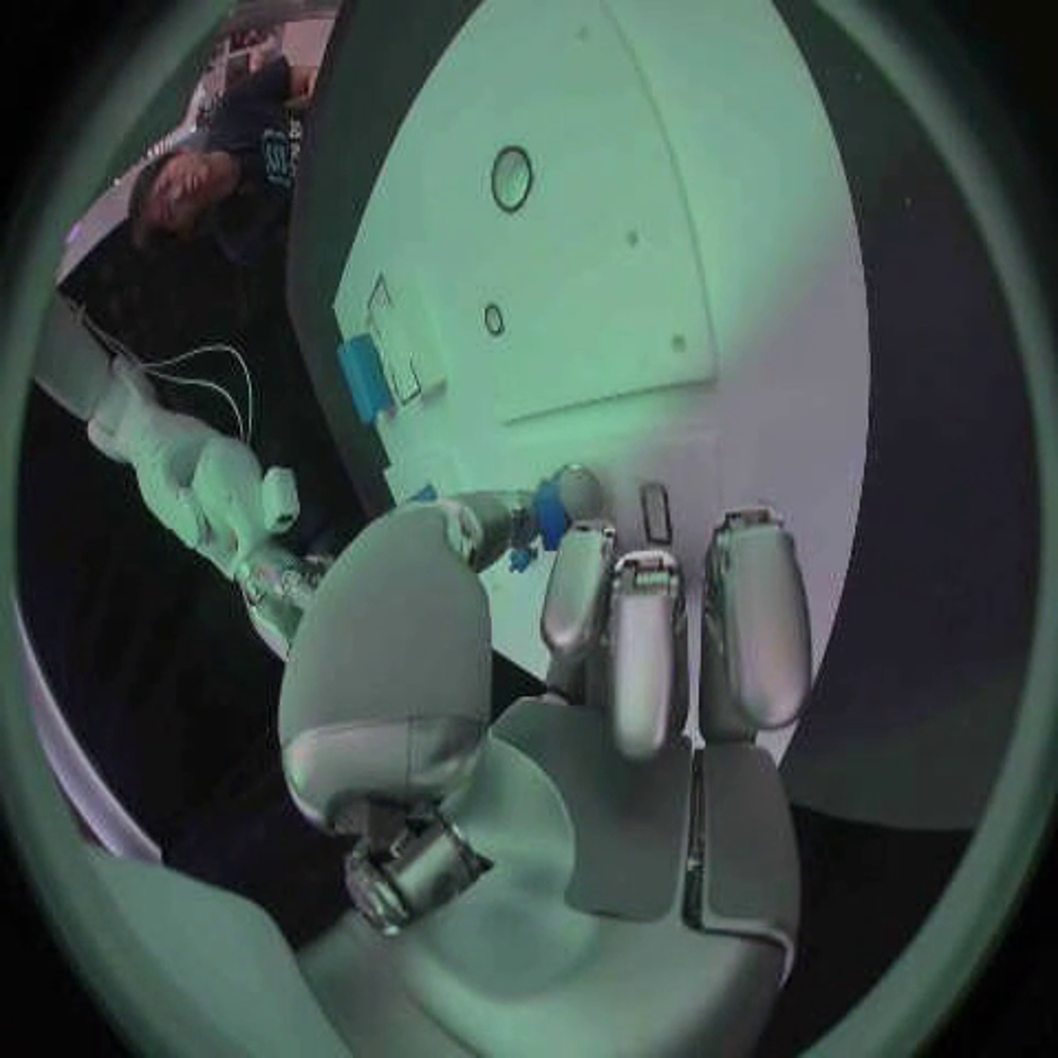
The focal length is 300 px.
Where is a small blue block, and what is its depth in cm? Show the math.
Location: (362, 364)
Opposite edges: (352, 337), (377, 412)
Apparent size = √((377 - 352)² + (412 - 337)²) = 79 px
True size ≈ 5.9 cm
Distance from the camera = focal length · true size / apparent size = 300 · 5.9 / 79 = 22.4 cm
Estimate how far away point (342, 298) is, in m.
0.228
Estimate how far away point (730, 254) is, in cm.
6.2
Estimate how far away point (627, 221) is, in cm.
7.3
